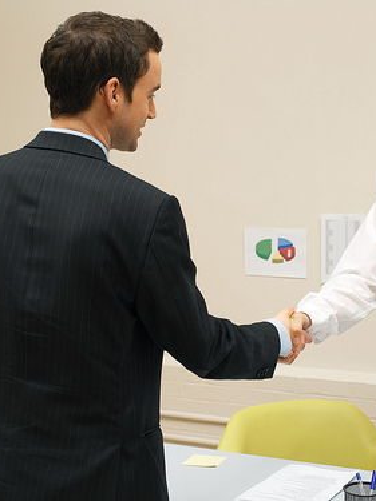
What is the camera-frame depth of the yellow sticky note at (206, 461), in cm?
201.0
